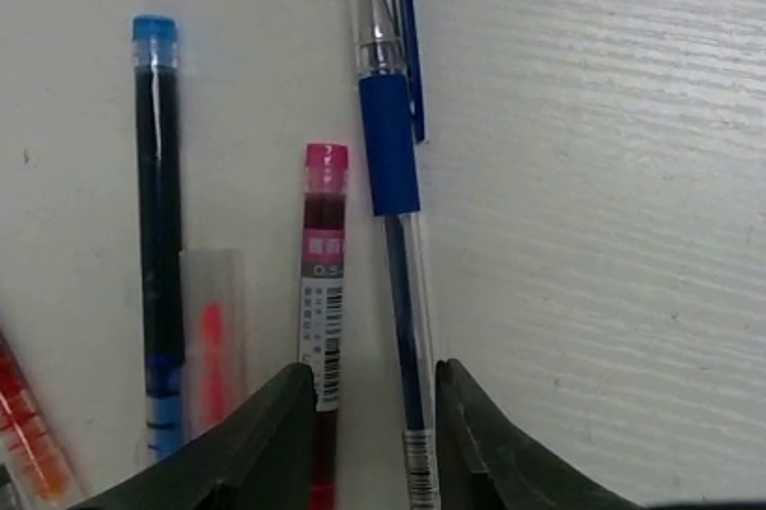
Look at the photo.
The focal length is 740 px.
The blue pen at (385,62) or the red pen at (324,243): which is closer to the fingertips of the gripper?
red pen
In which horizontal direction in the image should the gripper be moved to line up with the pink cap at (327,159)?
left
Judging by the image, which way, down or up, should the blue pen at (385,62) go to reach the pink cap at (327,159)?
down
